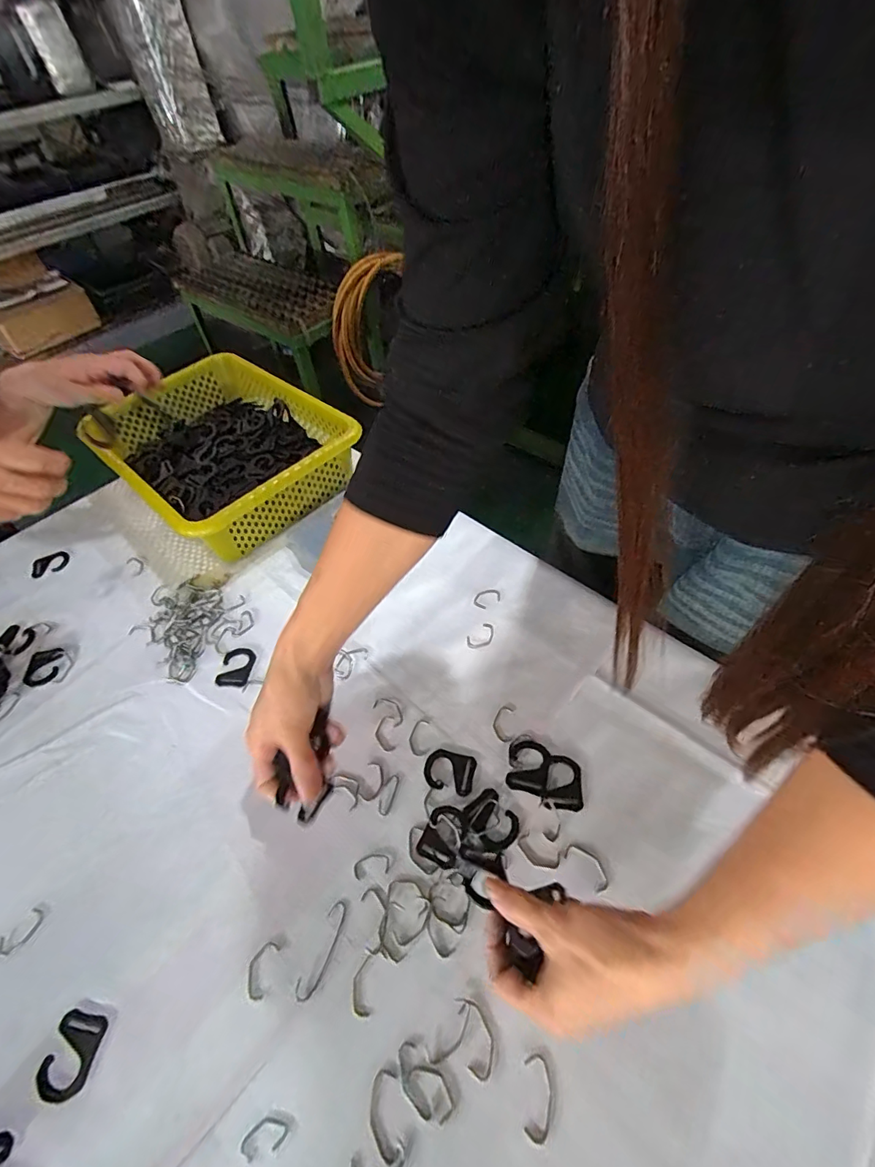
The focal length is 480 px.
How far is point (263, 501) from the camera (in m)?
0.633
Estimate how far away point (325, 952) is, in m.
0.352
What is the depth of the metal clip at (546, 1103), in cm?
29.9
